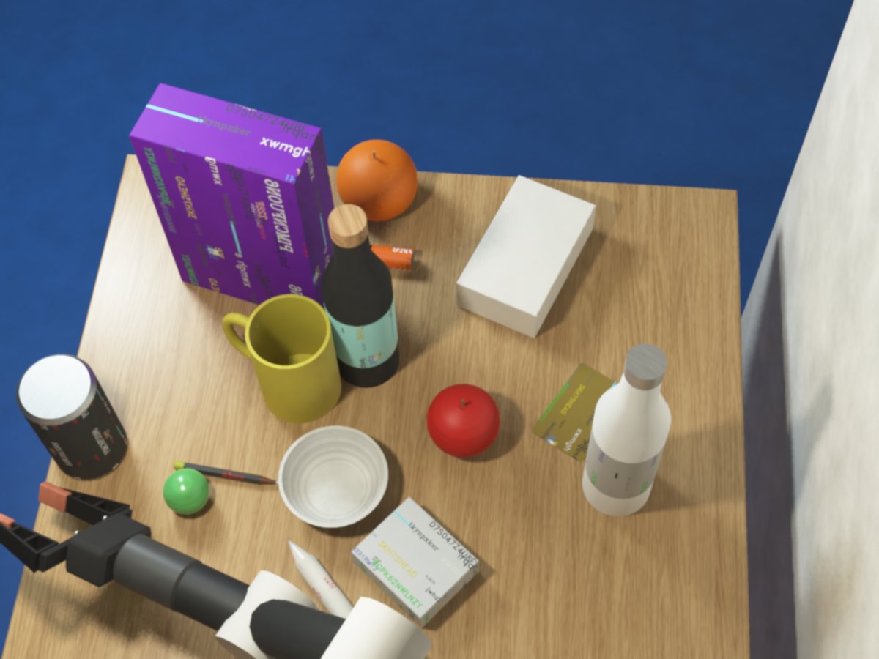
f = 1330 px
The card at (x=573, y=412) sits 120.4 centimetres from the camera.
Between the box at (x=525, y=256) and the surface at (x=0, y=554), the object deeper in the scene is the surface at (x=0, y=554).
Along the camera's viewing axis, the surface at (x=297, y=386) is 114.2 centimetres out.
